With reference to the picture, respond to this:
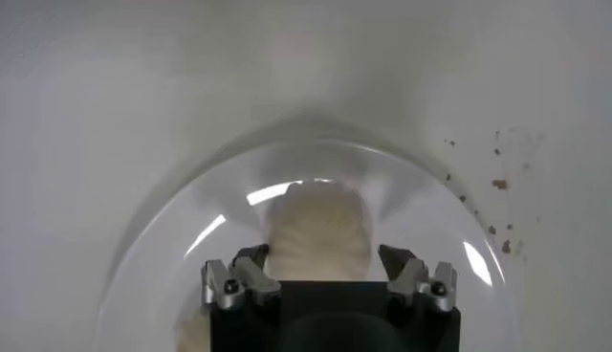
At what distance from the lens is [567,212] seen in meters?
0.286

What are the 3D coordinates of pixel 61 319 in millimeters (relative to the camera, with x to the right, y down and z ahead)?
(-184, 106, 231)

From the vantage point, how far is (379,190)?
0.251 m

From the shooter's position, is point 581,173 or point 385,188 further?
point 581,173

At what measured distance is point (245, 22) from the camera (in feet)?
0.849

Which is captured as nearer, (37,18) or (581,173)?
(37,18)

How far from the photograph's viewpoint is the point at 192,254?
9.36 inches

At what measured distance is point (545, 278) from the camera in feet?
0.916

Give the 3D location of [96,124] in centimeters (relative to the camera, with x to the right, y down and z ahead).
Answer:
(-16.6, -4.1, 24.2)

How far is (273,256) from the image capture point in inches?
9.75

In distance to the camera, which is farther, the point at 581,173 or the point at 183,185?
the point at 581,173

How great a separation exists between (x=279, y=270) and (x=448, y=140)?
18.3 cm

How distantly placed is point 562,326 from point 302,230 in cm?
25.2

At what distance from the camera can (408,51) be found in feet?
0.901

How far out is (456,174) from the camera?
274 millimetres

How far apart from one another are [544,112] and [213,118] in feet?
0.977

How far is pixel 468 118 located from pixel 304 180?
0.159 m

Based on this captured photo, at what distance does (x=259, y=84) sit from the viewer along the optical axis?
257 mm

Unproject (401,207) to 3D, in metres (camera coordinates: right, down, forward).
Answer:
(0.074, 0.024, 0.253)

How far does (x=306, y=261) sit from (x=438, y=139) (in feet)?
0.509

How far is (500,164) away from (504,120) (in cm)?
4.0
